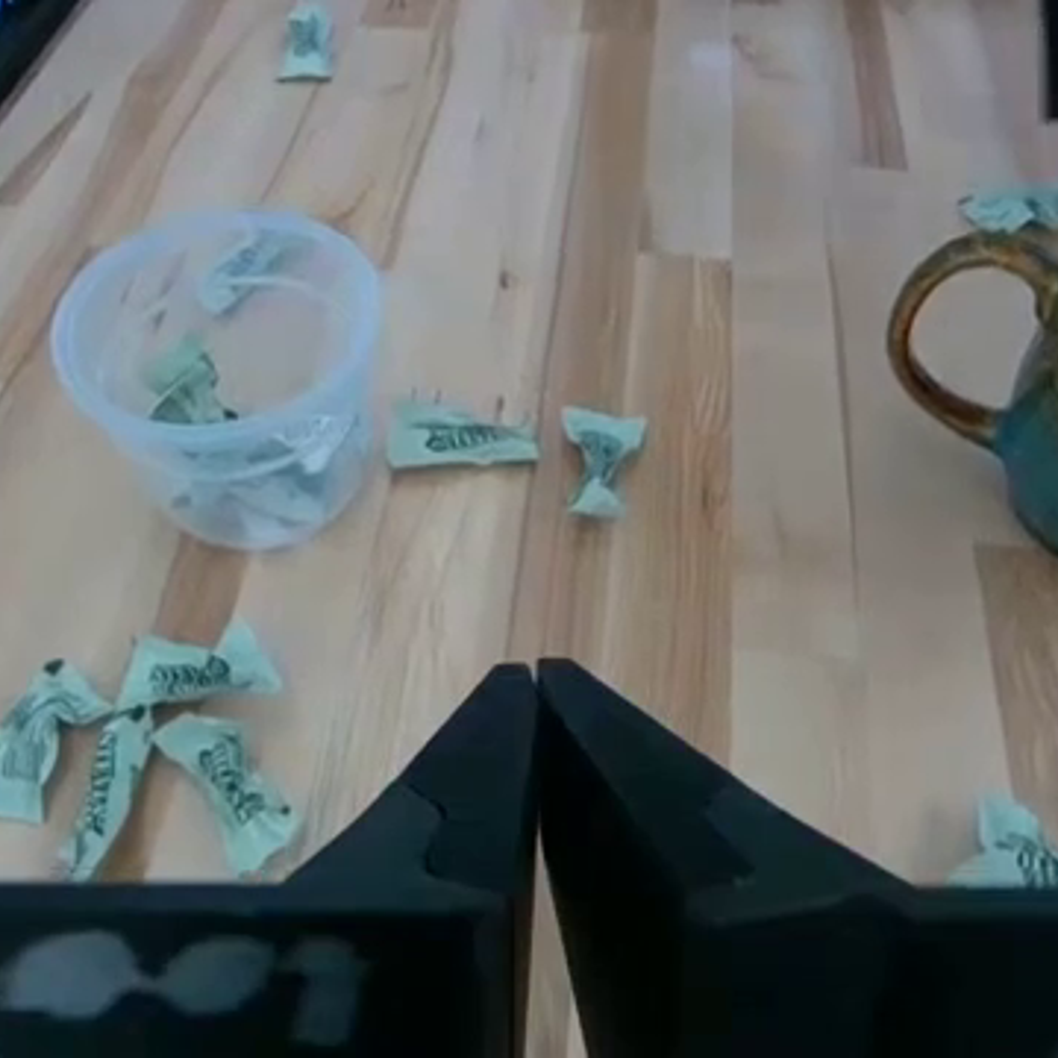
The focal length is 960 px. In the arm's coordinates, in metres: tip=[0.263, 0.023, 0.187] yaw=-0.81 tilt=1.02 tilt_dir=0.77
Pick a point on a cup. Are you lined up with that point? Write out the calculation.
Cup: at (218, 312)
Where the gripper would land if it went straight down: (503, 1042)
Gap right in the picture: about -0.100 m
Gap up in the picture: about 0.231 m
Picture right, in the arm's axes = (cos(yaw), sin(yaw)) = (cos(-0.81), sin(-0.81)) = (0.689, -0.724)
Picture up, in the arm's axes = (-sin(yaw), cos(yaw)) = (0.724, 0.689)
Move = gap right * picture right + gap up * picture up = -0.100 * (0.689, -0.724) + 0.231 * (0.724, 0.689) = (0.098, 0.232) m
Goal = tip + move = (0.263, 0.023) + (0.098, 0.232) = (0.361, 0.255) m
Distance to move = sqrt(0.098^2 + 0.232^2) = 0.252 m
Lined up (within 0.02 m)? 0.252 >= 0.02, so no
